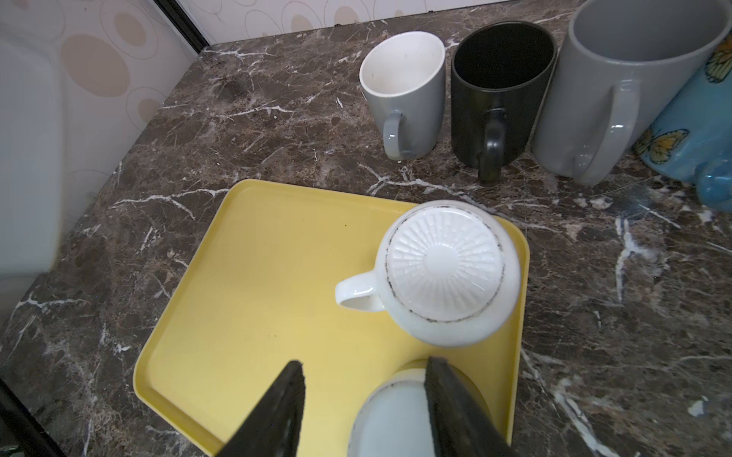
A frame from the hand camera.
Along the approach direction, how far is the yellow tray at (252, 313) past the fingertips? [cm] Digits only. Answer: 15.8
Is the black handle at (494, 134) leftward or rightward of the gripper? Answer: right
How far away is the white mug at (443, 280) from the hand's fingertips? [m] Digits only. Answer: 0.084
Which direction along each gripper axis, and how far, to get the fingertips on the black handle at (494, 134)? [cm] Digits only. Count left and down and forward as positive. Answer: [-10.7, -5.6, 15.4]
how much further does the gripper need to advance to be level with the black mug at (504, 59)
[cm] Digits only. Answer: 22.4
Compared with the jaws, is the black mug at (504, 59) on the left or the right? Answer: right
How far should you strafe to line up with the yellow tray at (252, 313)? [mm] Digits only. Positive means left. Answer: 126
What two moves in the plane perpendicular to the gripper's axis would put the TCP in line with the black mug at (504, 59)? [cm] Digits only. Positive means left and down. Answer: [-13.7, -11.1]
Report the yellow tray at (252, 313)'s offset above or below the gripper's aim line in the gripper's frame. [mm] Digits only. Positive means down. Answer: 127
